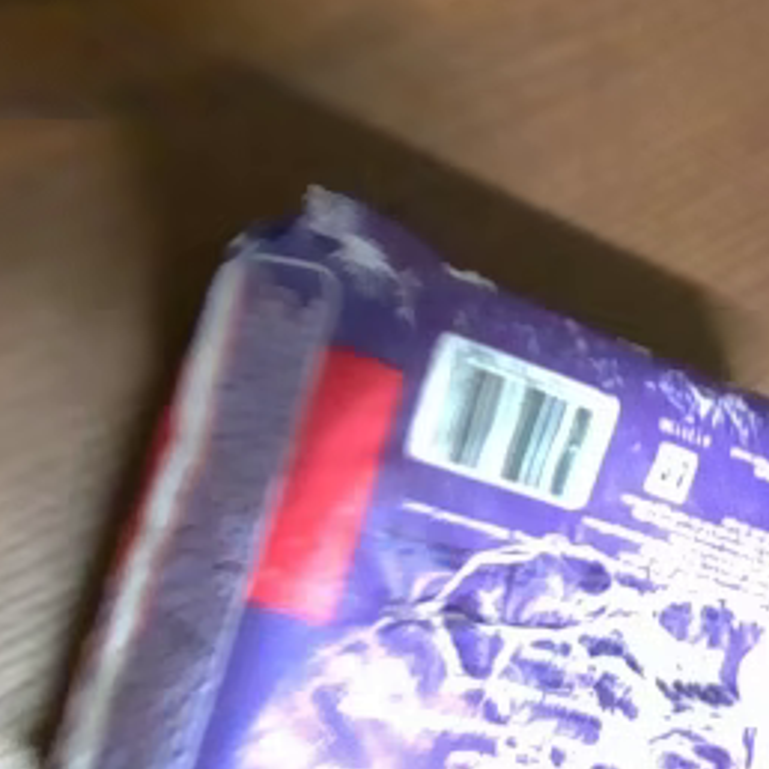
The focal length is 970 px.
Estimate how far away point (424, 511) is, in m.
0.139
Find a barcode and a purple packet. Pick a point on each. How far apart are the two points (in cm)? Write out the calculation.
Barcode: pixel (514, 421), depth ≈ 14.3 cm
Purple packet: pixel (460, 684), depth ≈ 14.4 cm
Gap in the image plane ≈ 4.0 cm
Depth gap = 14.4 − 14.3 = 0.1 cm
Distance = √(gap in the image plane² + depth gap²) = √(4.0² + 0.1²) = 4.0 cm
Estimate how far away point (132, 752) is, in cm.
14.0
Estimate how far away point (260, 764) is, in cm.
13.6
